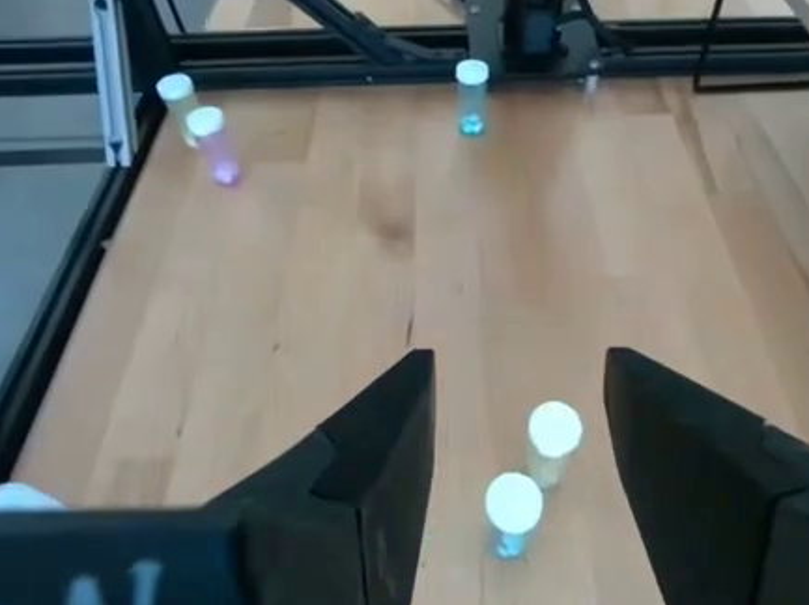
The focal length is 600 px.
Tell me if the white cap seen at <516, 493> would slide into a 14 mm opening without touching the sides. Answer yes or no.
No.
What's the actual width across the white vial seen at <553, 426>? No need to be exact.
Approximately 24 mm.
Can you tell how far the white cap seen at <516, 493> is from the camera? No need to be exact.
Approximately 285 mm.
